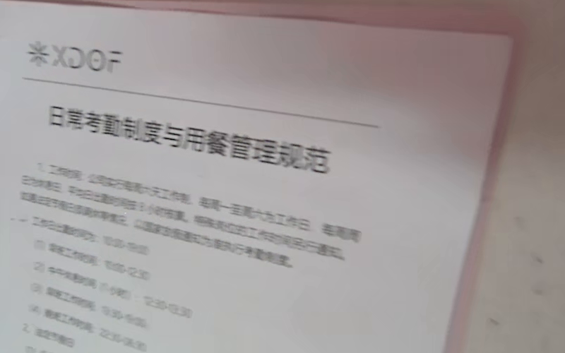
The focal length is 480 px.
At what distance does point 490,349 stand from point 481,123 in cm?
6.9

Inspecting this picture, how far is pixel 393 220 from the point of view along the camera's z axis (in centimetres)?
17.6

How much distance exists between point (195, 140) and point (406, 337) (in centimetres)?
9.9

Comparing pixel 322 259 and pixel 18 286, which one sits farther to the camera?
pixel 18 286

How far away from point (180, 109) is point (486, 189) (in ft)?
0.350

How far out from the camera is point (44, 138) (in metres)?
0.194

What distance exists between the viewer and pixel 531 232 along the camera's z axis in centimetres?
17.0

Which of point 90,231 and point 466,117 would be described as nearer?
point 466,117

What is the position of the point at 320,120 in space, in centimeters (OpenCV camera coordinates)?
(1.1, -1.9, 17.6)

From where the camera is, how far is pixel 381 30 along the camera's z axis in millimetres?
169

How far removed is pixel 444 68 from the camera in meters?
0.168

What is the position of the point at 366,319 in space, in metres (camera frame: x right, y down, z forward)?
(0.027, 0.047, 0.181)

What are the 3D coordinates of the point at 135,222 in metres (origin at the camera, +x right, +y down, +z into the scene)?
(-0.063, 0.018, 0.192)

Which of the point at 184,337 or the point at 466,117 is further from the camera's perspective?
the point at 184,337

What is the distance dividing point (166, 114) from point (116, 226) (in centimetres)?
5.1

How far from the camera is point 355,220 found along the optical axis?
0.178 m

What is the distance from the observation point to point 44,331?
0.673 ft

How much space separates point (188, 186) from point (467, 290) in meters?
0.101

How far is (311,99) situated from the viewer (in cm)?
17.5

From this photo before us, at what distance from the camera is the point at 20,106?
19.4cm

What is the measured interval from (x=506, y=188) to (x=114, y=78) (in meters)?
0.144
